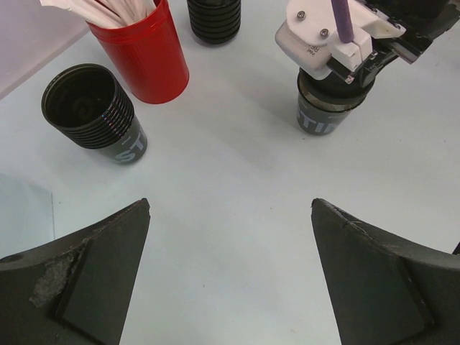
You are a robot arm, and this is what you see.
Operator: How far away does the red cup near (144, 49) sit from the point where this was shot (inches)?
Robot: approx. 14.3 in
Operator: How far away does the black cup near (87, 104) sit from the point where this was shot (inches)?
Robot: approx. 14.6 in
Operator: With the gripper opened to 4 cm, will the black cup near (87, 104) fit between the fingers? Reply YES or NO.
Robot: NO
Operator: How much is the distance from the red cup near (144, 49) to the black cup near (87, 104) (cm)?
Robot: approx. 10.5 cm
